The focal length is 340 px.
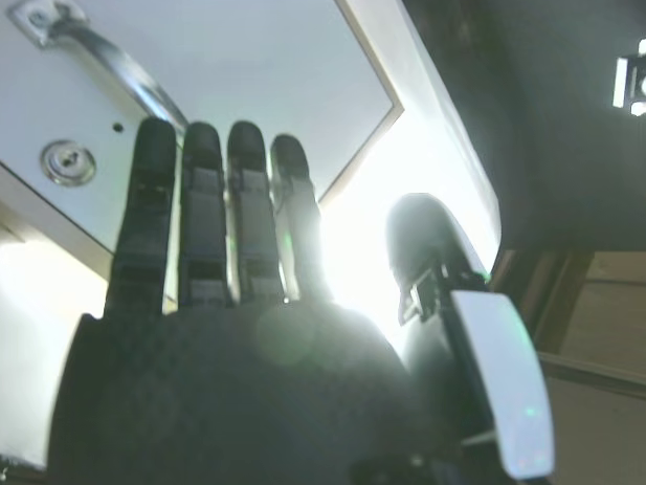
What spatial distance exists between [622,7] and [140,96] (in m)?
0.711

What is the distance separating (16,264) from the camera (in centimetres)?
28.4

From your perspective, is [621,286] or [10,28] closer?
[10,28]

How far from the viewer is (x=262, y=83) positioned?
0.252 meters

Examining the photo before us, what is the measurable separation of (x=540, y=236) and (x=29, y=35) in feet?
3.788

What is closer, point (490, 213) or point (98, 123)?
point (98, 123)

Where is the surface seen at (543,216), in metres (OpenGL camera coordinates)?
(0.620, 0.074, -0.915)

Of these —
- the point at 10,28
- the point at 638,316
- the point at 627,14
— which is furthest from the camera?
the point at 638,316

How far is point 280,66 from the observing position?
10.30 inches

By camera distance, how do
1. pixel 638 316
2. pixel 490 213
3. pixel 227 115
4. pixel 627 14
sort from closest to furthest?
pixel 227 115, pixel 627 14, pixel 490 213, pixel 638 316

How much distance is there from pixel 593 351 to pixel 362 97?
2.497 m

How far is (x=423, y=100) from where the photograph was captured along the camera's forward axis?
0.596 m

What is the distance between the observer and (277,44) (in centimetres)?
26.1

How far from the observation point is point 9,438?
0.273 metres

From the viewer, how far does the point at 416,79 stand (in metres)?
0.582

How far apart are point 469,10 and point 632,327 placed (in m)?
2.341

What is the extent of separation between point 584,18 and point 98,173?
73.1 cm

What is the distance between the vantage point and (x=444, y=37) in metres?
0.661

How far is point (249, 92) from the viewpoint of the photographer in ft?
0.805

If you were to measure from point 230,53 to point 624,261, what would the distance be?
2.938m

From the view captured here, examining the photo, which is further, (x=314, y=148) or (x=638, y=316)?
(x=638, y=316)

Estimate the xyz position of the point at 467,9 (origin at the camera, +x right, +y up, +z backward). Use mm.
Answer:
(260, 419, -596)

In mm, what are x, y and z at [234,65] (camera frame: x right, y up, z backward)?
(-62, 124, -238)
